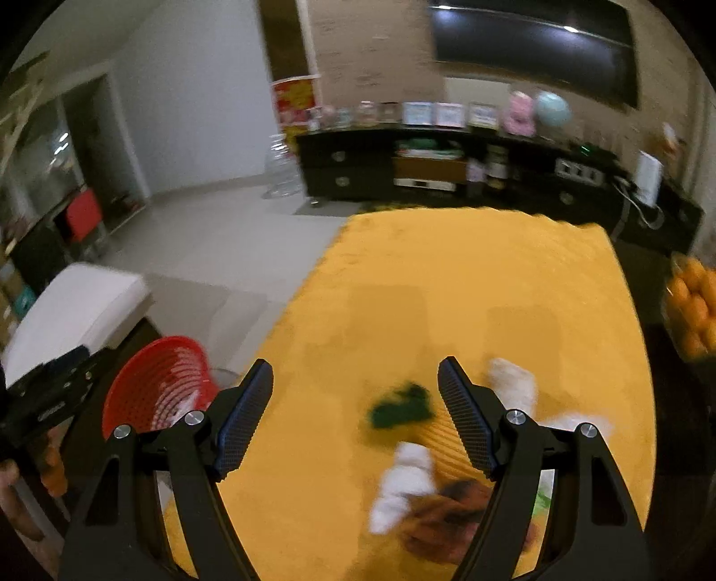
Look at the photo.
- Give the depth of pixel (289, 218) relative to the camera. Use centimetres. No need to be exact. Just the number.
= 150
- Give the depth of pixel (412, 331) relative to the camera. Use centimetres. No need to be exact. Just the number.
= 32
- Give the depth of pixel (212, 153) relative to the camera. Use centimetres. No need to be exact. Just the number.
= 203
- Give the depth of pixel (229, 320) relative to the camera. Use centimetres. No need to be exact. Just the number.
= 95
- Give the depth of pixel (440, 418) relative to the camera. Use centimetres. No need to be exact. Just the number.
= 22
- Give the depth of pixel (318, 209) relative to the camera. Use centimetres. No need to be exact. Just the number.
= 152
